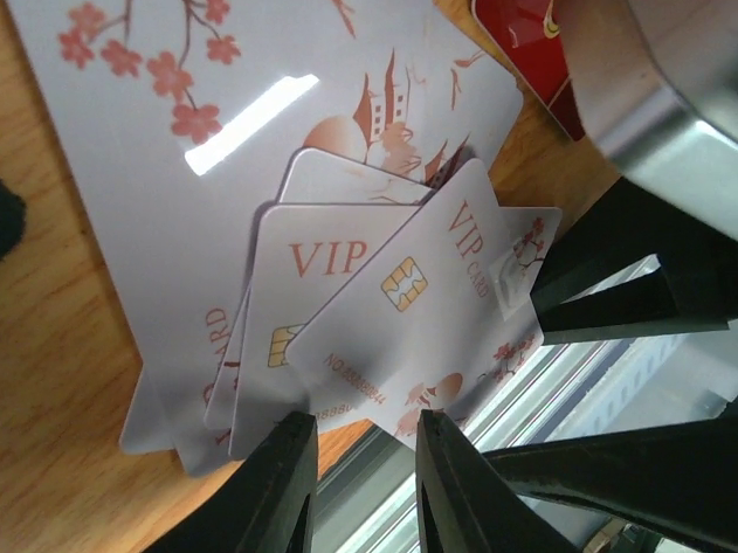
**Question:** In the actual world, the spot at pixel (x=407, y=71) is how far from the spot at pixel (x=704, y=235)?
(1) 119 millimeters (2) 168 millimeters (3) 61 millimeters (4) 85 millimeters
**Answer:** 4

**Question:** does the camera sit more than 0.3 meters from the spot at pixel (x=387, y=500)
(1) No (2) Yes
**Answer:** 1

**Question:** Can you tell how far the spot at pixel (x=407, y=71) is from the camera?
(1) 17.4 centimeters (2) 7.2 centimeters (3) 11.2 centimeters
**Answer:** 2

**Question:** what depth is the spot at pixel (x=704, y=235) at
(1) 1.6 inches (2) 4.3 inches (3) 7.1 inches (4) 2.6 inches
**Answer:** 2

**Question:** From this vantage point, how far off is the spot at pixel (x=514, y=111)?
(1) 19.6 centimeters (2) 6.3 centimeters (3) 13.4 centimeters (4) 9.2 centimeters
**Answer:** 4

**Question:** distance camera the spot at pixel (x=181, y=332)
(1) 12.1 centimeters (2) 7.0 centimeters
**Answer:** 2

